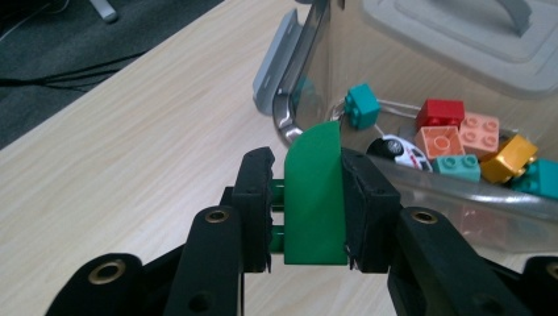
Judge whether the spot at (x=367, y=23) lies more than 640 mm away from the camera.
no
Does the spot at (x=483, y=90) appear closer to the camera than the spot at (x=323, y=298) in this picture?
no
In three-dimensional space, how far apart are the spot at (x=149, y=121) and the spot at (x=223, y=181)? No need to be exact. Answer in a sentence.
Measured point to point, the spot at (x=149, y=121) and the spot at (x=223, y=181) are 122 mm apart.
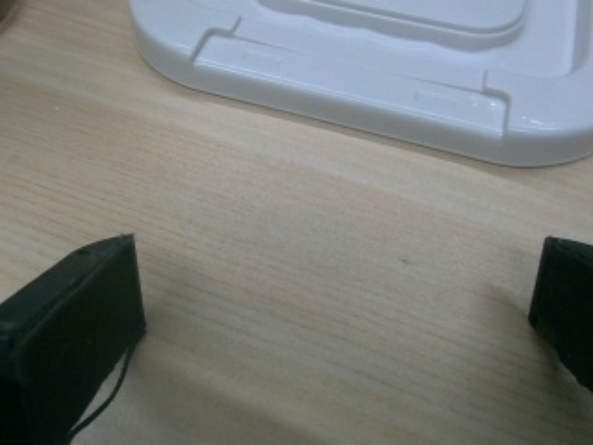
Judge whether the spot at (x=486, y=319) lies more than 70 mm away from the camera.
yes
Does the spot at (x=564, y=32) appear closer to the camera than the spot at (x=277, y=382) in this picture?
no
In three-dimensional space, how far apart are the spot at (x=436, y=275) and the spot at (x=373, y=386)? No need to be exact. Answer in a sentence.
Measured point to point, the spot at (x=436, y=275) and the spot at (x=373, y=386) are 32 mm apart.
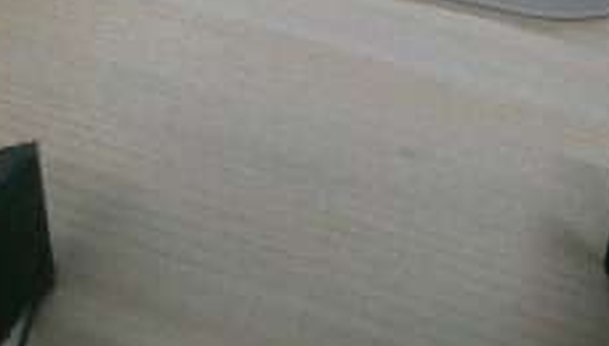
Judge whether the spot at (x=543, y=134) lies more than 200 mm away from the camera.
no
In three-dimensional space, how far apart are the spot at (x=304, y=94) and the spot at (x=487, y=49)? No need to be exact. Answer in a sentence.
Measured point to point, the spot at (x=304, y=94) and the spot at (x=487, y=49) are 39 mm apart.
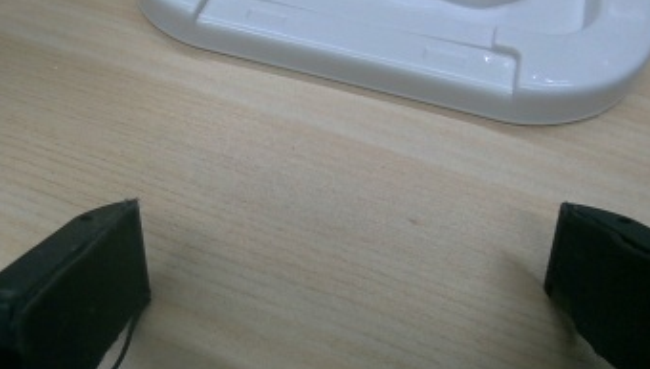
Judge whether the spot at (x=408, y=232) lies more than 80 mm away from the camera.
yes
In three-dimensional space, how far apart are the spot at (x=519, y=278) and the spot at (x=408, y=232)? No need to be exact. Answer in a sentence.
Measured point to point, the spot at (x=519, y=278) and the spot at (x=408, y=232) are 27 mm apart.
